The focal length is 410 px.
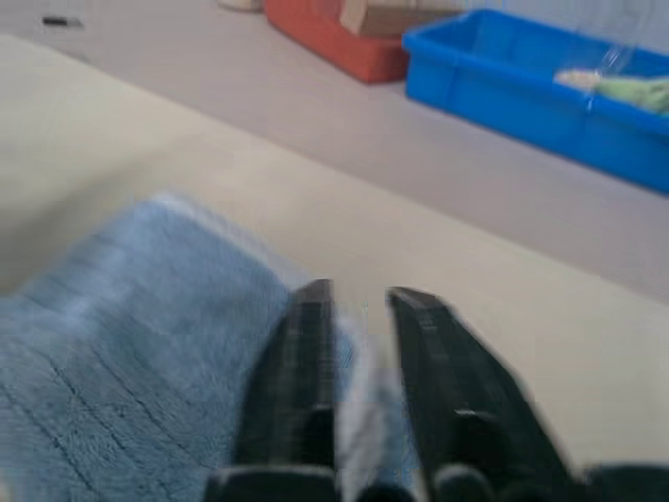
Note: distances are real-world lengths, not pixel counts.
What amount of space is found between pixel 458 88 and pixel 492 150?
0.071m

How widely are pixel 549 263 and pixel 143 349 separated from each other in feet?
0.725

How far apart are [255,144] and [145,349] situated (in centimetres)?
20.1

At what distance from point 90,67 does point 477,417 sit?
41.7cm

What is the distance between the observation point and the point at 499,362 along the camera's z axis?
0.232ft

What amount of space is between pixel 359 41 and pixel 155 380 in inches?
15.37

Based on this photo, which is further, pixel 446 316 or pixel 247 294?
pixel 247 294

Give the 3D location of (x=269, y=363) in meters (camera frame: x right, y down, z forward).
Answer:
(-0.010, 0.018, 0.067)

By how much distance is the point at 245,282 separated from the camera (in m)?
0.142

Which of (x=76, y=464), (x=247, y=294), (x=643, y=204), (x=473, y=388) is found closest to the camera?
(x=473, y=388)

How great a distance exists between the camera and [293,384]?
0.064 m

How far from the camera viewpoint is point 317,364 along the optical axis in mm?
67

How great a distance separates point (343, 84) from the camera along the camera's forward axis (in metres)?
0.407

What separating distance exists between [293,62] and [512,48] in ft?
0.991

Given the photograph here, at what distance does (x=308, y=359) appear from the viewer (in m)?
0.068

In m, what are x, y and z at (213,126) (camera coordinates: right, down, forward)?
(-0.087, -0.093, 0.308)

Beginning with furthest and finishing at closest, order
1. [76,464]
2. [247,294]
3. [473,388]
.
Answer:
[247,294]
[76,464]
[473,388]

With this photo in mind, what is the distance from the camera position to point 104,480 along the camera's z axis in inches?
3.72

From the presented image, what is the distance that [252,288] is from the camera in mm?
140

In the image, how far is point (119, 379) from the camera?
11.1 centimetres

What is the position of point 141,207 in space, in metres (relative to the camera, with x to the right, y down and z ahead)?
(-0.080, -0.018, 0.175)

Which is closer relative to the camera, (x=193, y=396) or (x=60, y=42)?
(x=193, y=396)

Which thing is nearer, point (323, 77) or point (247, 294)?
point (247, 294)
